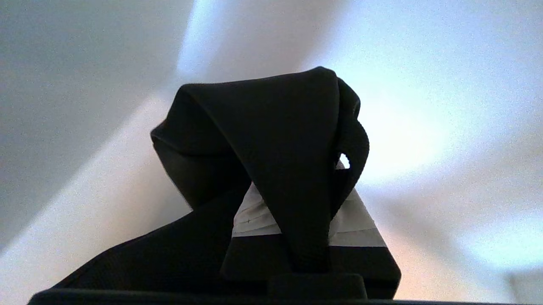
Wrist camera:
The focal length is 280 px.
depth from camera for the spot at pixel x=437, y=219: 538 mm or so.
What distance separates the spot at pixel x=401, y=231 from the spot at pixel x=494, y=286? I'd say 275 mm.
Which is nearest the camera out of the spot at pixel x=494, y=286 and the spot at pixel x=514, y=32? The spot at pixel x=514, y=32 is nearer the lens.
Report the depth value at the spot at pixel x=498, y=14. I'd estimate 338 mm.
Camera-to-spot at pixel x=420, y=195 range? I'd estimate 525 mm.
